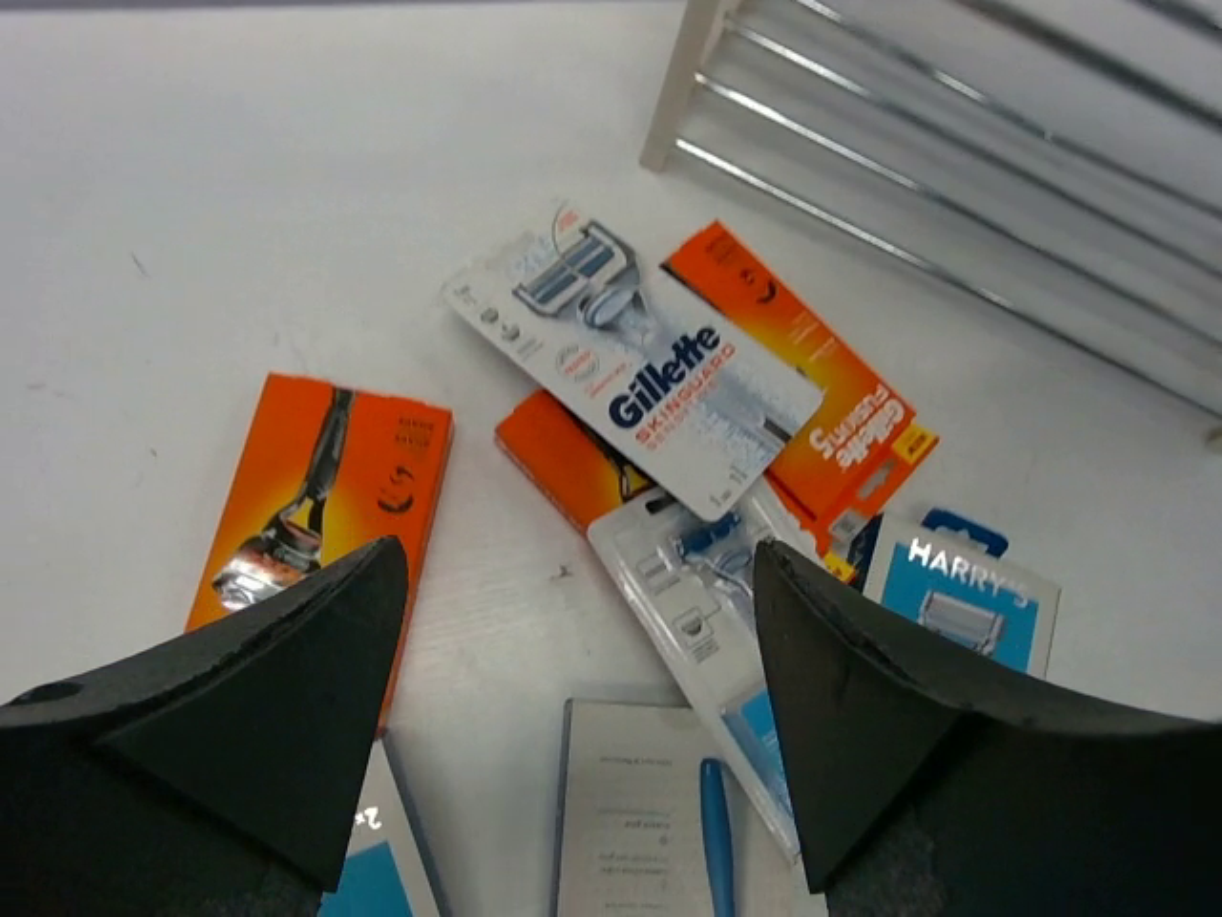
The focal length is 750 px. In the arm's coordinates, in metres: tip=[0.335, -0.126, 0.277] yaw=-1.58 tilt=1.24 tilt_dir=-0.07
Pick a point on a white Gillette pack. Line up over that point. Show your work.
White Gillette pack: pixel (680, 568)
Where the gripper would land: (516, 666)
Gap right in the image ≈ 0.082 m
Gap up in the image ≈ 0.050 m
Image right, in the arm's axes = (cos(yaw), sin(yaw)) = (cos(-1.58), sin(-1.58)) = (-0.009, -1.000)
Image up, in the arm's axes = (-sin(yaw), cos(yaw)) = (1.000, -0.009)
Move = gap right × image right + gap up × image up = 0.082 × (-0.009, -1.000) + 0.050 × (1.000, -0.009) = (0.049, -0.082) m
Goal = tip + move = (0.335, -0.126) + (0.049, -0.082) = (0.384, -0.208) m
Length of the move = √(0.049² + (-0.082)²) = 0.096 m
Lined up before the move (within 0.02 m)? 0.096 ≥ 0.02, so no
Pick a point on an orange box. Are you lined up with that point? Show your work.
Orange box: pixel (340, 467)
Where the gripper would land: (516, 666)
Gap right in the image ≈ -0.097 m
Gap up in the image ≈ 0.096 m
Image right, in the arm's axes = (cos(yaw), sin(yaw)) = (cos(-1.58), sin(-1.58)) = (-0.009, -1.000)
Image up, in the arm's axes = (-sin(yaw), cos(yaw)) = (1.000, -0.009)
Move = gap right × image right + gap up × image up = -0.097 × (-0.009, -1.000) + 0.096 × (1.000, -0.009) = (0.097, 0.096) m
Goal = tip + move = (0.335, -0.126) + (0.097, 0.096) = (0.432, -0.030) m
Length of the move = √(0.097² + 0.096²) = 0.136 m
Lined up (within 0.02 m)? 0.136 ≥ 0.02, so no
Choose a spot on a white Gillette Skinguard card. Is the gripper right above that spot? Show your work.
White Gillette Skinguard card: pixel (697, 405)
Where the gripper would land: (516, 666)
Gap right in the image ≈ 0.087 m
Gap up in the image ≈ 0.133 m
Image right, in the arm's axes = (cos(yaw), sin(yaw)) = (cos(-1.58), sin(-1.58)) = (-0.009, -1.000)
Image up, in the arm's axes = (-sin(yaw), cos(yaw)) = (1.000, -0.009)
Move = gap right × image right + gap up × image up = 0.087 × (-0.009, -1.000) + 0.133 × (1.000, -0.009) = (0.132, -0.088) m
Goal = tip + move = (0.335, -0.126) + (0.132, -0.088) = (0.467, -0.214) m
Length of the move = √(0.132² + (-0.088)²) = 0.159 m
Lined up (within 0.02 m)? 0.159 ≥ 0.02, so no
